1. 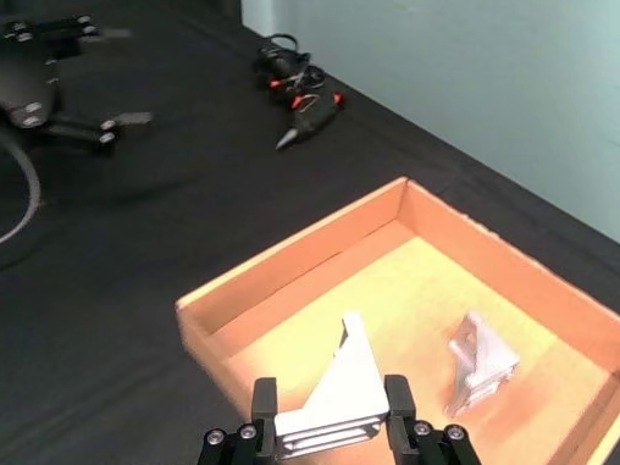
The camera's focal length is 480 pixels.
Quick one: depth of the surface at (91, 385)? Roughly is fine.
27cm.
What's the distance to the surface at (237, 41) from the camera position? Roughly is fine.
62cm.
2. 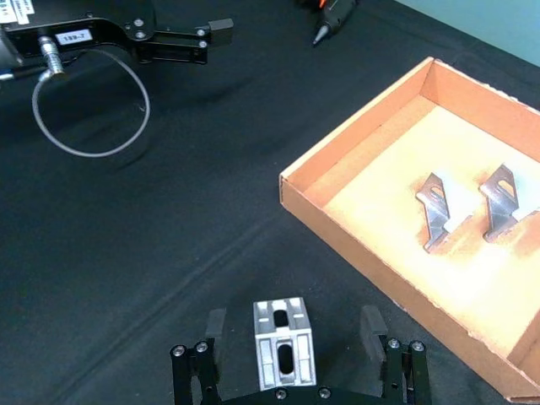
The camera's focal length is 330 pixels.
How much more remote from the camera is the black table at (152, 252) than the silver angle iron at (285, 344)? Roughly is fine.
6cm.
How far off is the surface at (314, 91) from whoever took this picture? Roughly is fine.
35cm.
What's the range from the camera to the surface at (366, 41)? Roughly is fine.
39cm.
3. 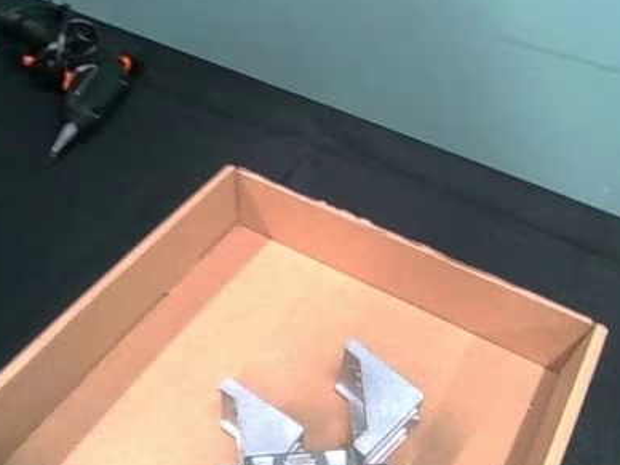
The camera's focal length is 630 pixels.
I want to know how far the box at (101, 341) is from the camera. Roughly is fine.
29cm.
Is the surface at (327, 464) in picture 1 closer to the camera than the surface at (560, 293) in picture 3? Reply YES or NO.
YES.
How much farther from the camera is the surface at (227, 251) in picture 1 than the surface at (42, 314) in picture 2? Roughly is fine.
12cm.
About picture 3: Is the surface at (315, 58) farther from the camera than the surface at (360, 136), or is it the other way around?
The surface at (315, 58).
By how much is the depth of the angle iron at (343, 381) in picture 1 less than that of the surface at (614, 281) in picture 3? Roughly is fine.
20cm.
